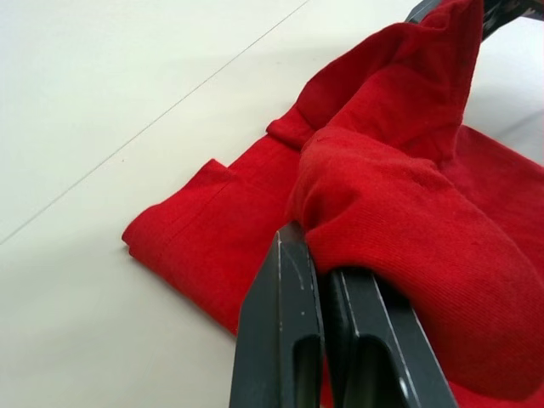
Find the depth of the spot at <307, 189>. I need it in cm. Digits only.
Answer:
9.4
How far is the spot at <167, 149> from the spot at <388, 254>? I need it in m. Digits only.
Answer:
0.175
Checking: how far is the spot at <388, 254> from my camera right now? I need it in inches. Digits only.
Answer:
2.5
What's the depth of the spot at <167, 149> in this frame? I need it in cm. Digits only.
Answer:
20.9
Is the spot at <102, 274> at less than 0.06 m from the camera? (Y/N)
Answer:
N
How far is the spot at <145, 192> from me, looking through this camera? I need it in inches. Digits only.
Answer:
7.2
